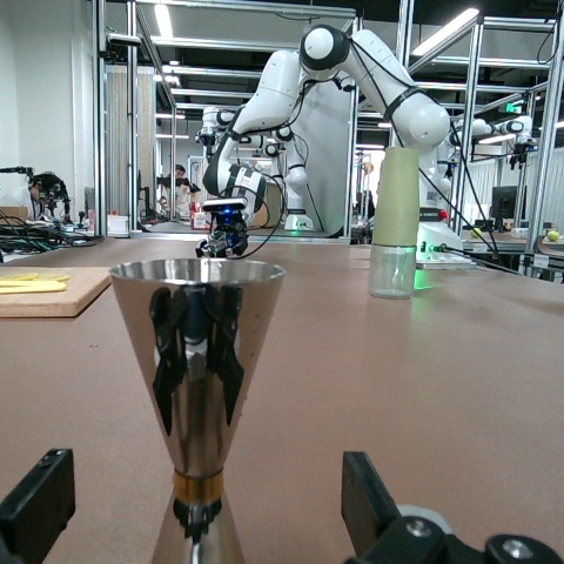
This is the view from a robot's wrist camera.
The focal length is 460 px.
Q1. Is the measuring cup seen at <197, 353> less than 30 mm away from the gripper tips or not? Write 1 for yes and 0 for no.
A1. 0

